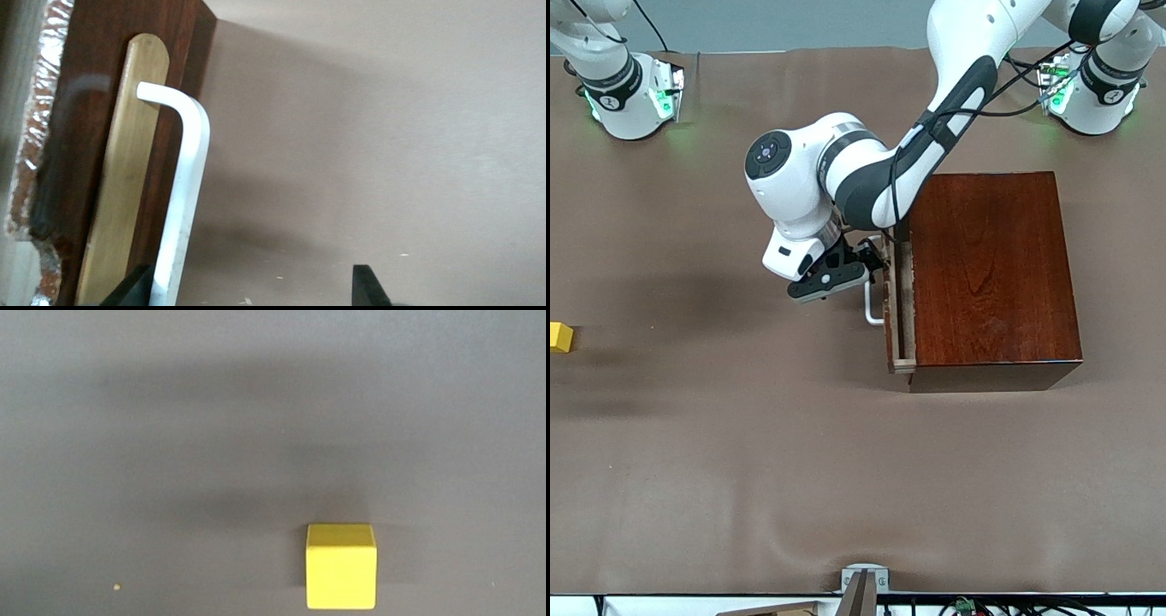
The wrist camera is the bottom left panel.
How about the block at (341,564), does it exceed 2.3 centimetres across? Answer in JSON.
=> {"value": true}
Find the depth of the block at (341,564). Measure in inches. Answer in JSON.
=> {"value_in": 13.4}
